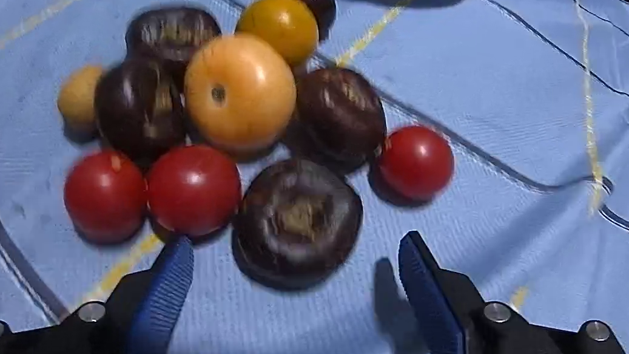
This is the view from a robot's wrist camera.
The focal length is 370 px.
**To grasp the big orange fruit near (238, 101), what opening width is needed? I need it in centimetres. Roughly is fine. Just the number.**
4

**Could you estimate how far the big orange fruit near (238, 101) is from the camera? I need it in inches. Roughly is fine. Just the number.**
5

